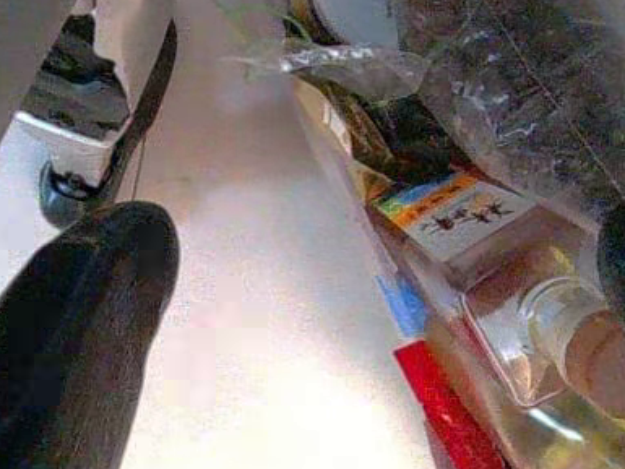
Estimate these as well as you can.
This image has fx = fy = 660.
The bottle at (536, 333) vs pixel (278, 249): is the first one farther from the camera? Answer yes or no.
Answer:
No
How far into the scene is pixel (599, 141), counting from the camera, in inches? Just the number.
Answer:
11
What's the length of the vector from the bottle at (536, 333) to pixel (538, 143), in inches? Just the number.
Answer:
3
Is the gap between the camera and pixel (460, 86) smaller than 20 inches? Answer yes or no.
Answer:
Yes
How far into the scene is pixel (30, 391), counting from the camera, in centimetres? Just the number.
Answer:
6
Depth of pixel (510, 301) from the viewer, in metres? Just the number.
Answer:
0.27
